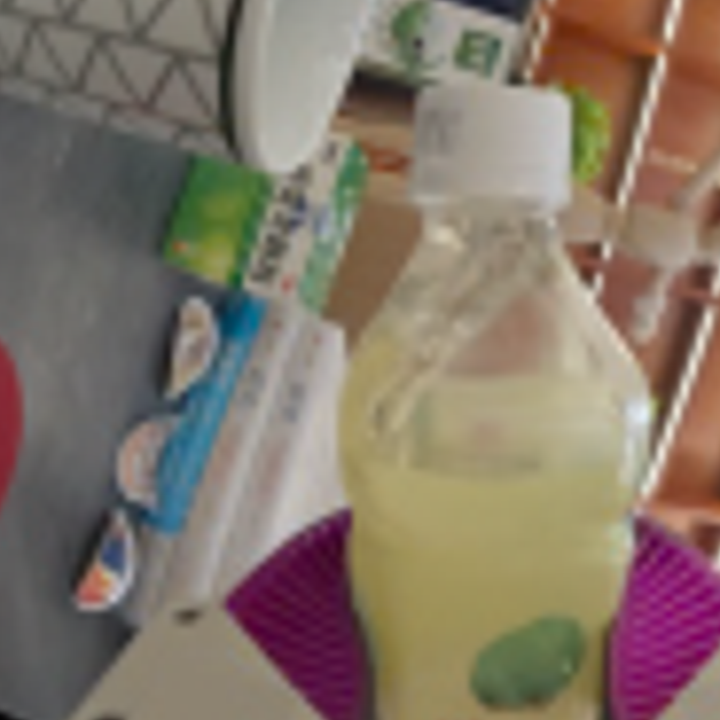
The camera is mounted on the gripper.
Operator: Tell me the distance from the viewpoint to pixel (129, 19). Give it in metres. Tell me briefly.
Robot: Depth: 0.11 m.
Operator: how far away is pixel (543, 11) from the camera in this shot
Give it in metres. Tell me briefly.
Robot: 2.06 m from the camera.
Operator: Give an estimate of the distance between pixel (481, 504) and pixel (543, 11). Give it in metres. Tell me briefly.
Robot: About 2.38 m.
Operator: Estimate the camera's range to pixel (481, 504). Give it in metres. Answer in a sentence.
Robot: The camera is 0.10 m from pixel (481, 504).
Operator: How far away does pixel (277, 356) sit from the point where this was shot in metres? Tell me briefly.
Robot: About 0.42 m from the camera.
